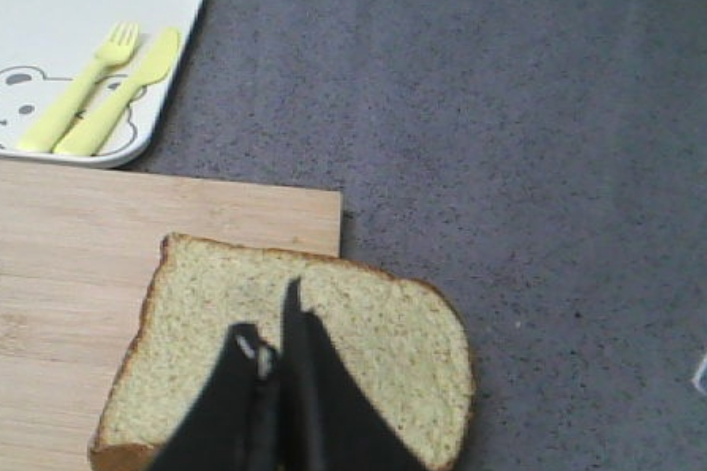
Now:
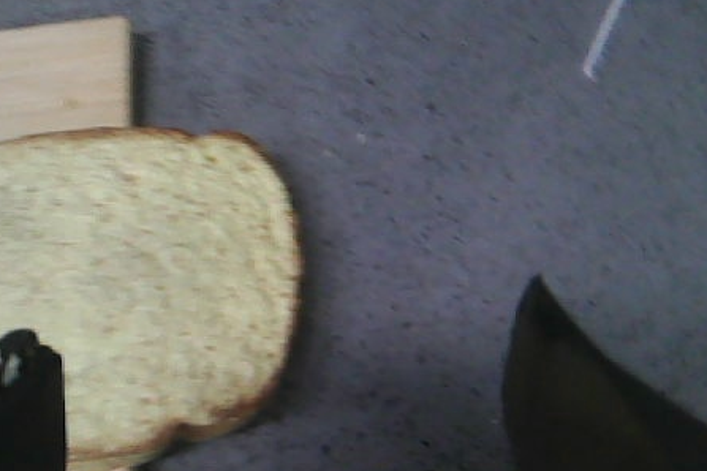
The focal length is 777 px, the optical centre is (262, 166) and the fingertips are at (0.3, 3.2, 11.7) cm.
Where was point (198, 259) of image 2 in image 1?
[394, 363]
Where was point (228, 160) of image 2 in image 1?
[420, 300]
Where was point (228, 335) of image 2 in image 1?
[415, 423]
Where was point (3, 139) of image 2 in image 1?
[256, 247]
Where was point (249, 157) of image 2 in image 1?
[436, 302]
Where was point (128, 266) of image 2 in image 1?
[341, 353]
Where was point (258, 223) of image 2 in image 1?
[442, 350]
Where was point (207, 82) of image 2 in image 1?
[394, 256]
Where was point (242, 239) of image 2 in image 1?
[428, 358]
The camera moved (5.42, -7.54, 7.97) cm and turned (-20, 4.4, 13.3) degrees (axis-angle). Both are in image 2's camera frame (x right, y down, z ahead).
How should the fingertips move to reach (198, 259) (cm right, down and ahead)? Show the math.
Same point in image 1: (394, 363)
Lens distortion: small
Corrected for the turn = (394, 363) rotated by (20, -4.4, -13.3) degrees = (341, 61)
Shift in y = 61 - 259 = -198 px
Pixels from centre = 61 - 166 = -105 px
Depth = (focal length * move down - pixels from centre * move ahead) / shift = (777 * (-7.54) - (-105) * 7.97) / (-198) = (-5858.58 - (-836.85)) / (-198) = -5021.73 / (-198) = 25.4 cm
Right of the camera = (x - centre x) * depth / focal length = (198 - 262) * 25.4 / 777 = -2.1 cm
Down from the camera = (y - centre y) * depth / focal length = (259 - 166) * 25.4 / 777 = 3.0 cm
Offset = (right, down, depth) - fingertips = (-2.1, 3.0, 25.4) - (0.3, 3.2, 11.7) = (-2.4, -0.2, 13.7) cm
Between the fingers? no
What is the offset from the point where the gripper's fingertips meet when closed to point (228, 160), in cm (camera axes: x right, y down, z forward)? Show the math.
Same point in image 1: (420, 300)
Lens distortion: small
Corrected for the turn = (420, 300) rotated by (20, -4.4, -13.3) degrees = (354, -5)
Shift in y = -5 - 160 = -165 px
Pixels from centre = -5 - 166 = -171 px
Depth = (focal length * move down - pixels from centre * move ahead) / shift = (777 * (-7.54) - (-171) * 7.97) / (-165) = (-5858.58 - (-1362.87)) / (-165) = -4495.71 / (-165) = 27.2 cm
Right of the camera = (x - centre x) * depth / focal length = (228 - 262) * 27.2 / 777 = -1.2 cm
Down from the camera = (y - centre y) * depth / focal length = (160 - 166) * 27.2 / 777 = -0.2 cm
Offset = (right, down, depth) - fingertips = (-1.2, -0.2, 27.2) - (0.3, 3.2, 11.7) = (-1.5, -3.4, 15.5) cm
Between the fingers? no
